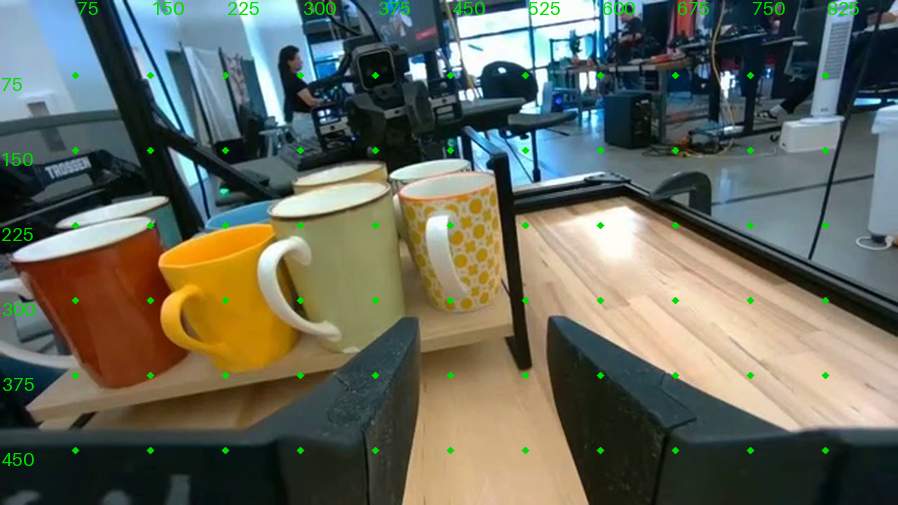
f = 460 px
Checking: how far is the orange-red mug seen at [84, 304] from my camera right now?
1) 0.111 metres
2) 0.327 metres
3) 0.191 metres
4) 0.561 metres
2) 0.327 metres
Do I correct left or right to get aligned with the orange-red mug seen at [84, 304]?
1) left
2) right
1) left
